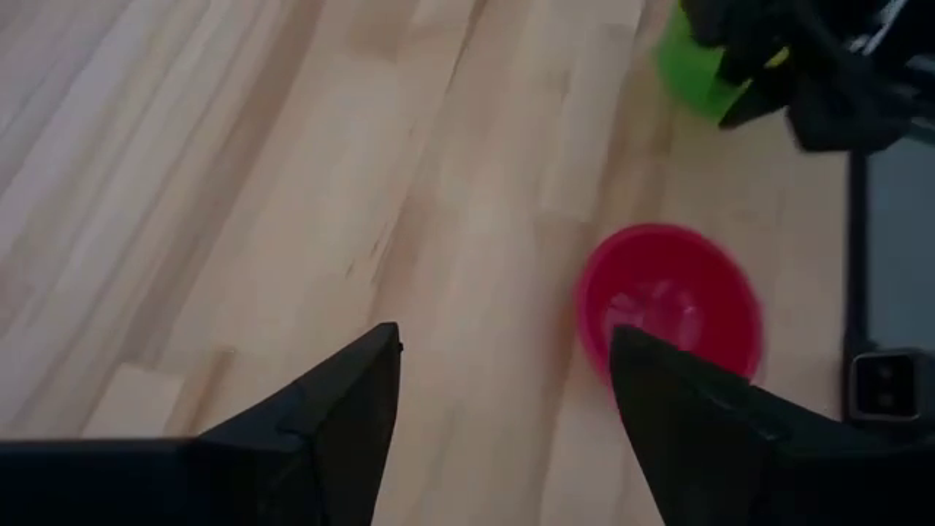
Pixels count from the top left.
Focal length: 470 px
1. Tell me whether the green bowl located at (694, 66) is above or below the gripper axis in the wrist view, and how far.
3.1in up
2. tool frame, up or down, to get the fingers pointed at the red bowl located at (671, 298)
down
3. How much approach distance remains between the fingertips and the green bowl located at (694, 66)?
roughly 11.4in
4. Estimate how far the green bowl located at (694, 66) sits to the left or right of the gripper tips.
6.2in right
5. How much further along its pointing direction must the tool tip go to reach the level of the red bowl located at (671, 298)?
roughly 8.0in
